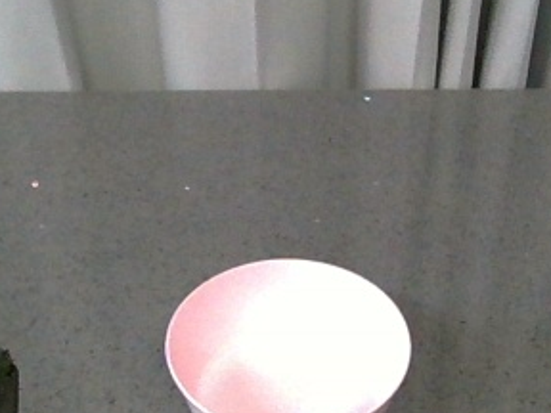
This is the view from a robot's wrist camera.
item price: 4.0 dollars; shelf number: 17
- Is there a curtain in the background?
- Yes, a pale grey one.
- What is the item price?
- The item price is 4.0 dollars.
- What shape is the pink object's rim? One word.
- Round
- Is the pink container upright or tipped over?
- The pink container is upright.
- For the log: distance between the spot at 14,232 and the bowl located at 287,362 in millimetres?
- approx. 225 millimetres
